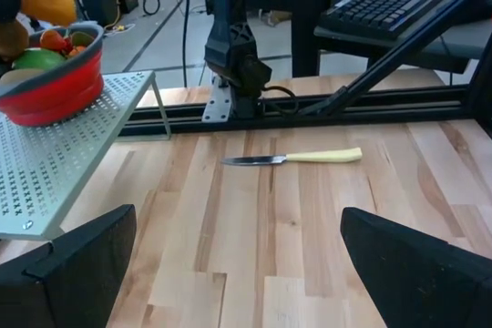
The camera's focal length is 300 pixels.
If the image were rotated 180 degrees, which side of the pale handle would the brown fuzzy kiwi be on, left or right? right
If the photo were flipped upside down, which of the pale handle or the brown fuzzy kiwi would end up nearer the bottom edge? the brown fuzzy kiwi
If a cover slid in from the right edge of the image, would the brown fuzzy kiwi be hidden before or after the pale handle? after
